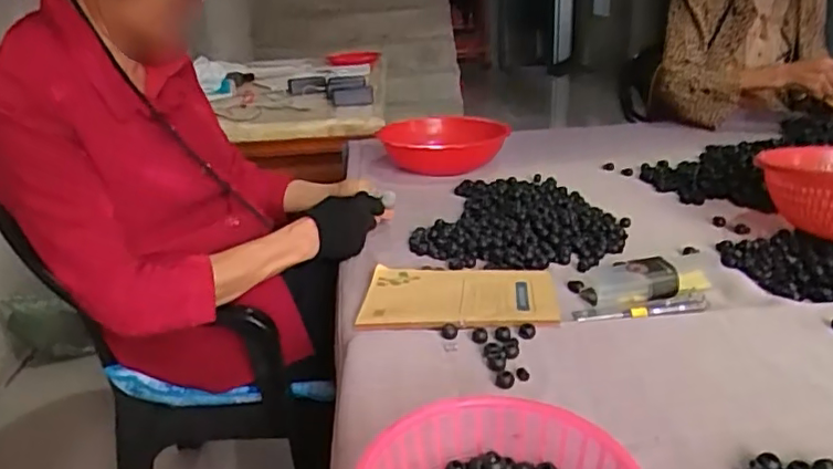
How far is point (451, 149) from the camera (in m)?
1.21
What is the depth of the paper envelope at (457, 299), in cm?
72.1
